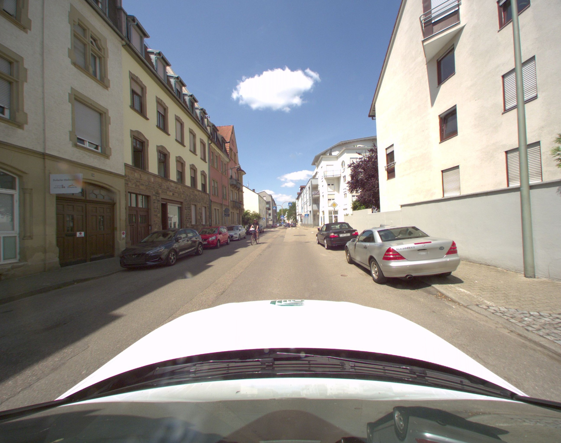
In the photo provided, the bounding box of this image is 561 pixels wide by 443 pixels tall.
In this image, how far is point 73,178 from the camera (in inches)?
301

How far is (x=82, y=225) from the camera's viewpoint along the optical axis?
357 inches

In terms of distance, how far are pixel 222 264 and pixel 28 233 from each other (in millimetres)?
6485

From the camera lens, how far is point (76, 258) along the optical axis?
343 inches

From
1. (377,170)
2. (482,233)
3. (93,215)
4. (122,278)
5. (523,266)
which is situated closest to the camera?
(523,266)

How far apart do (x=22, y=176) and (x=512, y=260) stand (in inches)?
573

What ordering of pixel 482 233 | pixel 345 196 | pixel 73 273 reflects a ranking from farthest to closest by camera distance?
pixel 345 196 > pixel 73 273 > pixel 482 233

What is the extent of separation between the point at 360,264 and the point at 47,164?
11457 mm

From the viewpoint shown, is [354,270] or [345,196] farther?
[345,196]

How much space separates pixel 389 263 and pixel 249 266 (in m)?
4.50

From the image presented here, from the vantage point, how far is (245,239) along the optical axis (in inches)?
780

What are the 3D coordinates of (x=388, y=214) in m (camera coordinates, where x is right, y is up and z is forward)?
(5.43, 0.28, 10.98)

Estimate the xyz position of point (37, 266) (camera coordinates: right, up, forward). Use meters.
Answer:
(-8.42, -1.55, 7.16)

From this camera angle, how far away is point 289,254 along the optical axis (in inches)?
387

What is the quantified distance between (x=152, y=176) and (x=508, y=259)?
16671 mm

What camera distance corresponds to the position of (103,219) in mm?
10709

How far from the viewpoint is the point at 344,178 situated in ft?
124

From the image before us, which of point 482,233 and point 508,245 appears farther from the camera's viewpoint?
point 482,233

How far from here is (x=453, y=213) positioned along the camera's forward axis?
6.69 m

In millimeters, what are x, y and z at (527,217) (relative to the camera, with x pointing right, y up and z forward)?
(5269, 53, 4544)

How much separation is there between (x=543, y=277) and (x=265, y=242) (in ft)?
43.5

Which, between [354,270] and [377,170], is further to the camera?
[377,170]

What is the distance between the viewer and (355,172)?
63.4 ft
